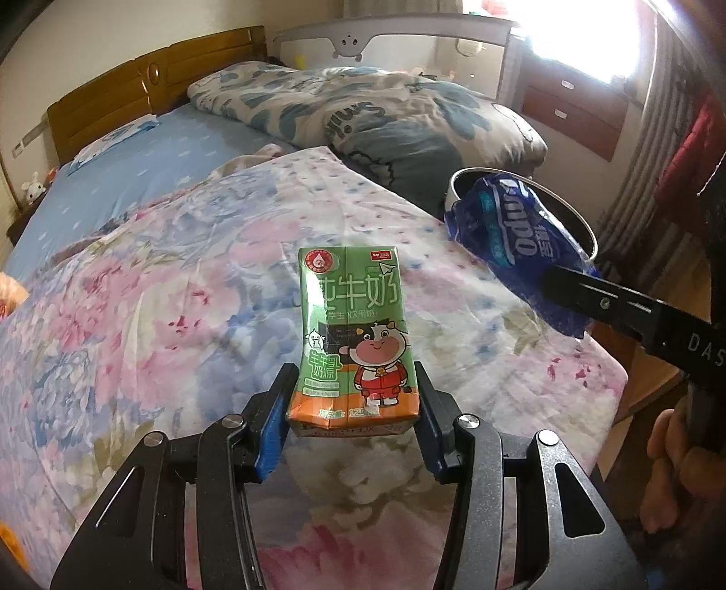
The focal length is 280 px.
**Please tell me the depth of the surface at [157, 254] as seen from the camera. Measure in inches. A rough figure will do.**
10 inches

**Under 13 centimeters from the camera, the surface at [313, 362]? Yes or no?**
yes

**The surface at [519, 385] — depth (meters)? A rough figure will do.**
0.15 meters

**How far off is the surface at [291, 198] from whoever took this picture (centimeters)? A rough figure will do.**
30 centimeters

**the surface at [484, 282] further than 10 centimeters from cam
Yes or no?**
yes

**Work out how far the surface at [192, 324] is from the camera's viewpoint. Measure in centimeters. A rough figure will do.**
19 centimeters

